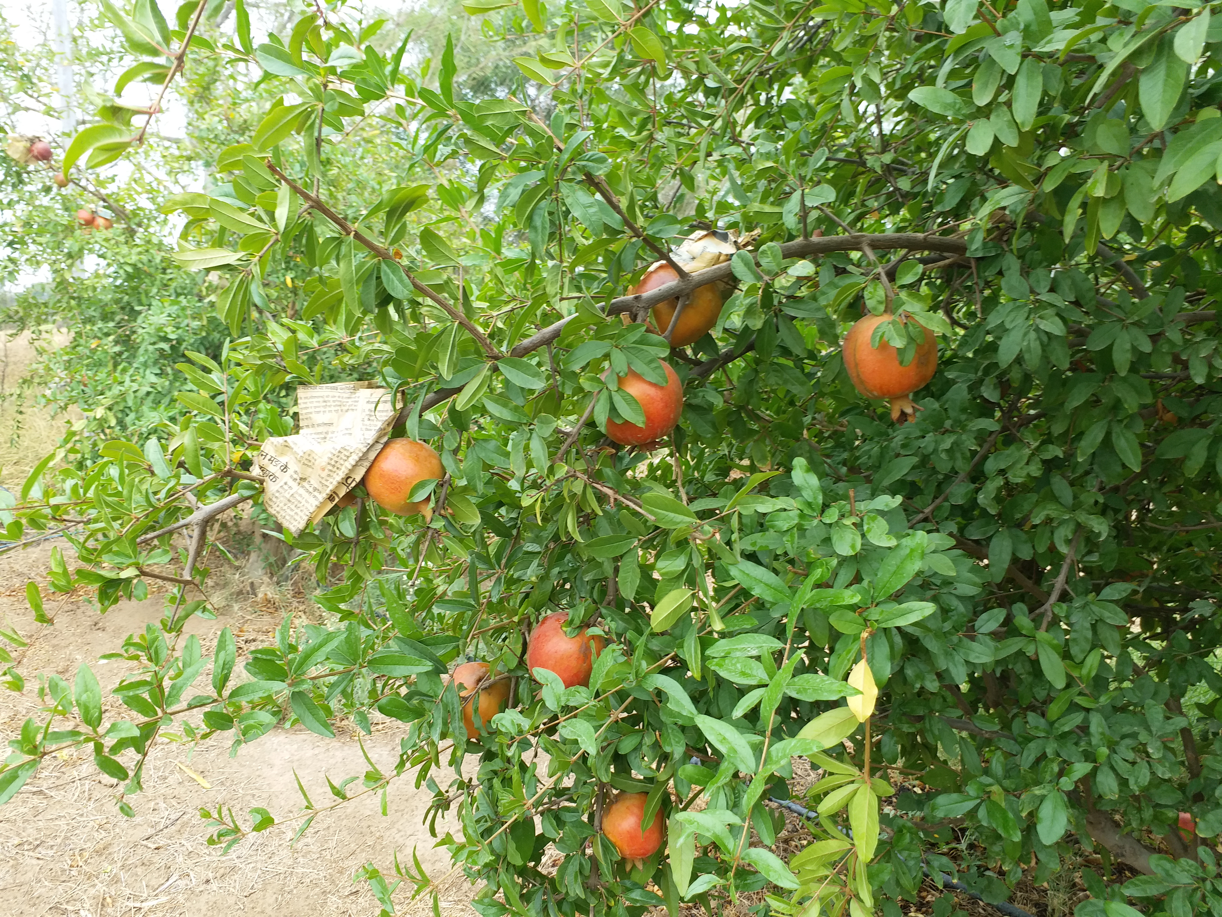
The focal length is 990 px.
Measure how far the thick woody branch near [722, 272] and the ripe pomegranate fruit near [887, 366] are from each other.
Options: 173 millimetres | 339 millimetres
173 millimetres
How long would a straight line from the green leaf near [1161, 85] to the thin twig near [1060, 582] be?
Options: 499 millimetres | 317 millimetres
499 millimetres
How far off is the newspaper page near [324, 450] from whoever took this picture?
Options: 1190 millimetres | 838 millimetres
838 millimetres
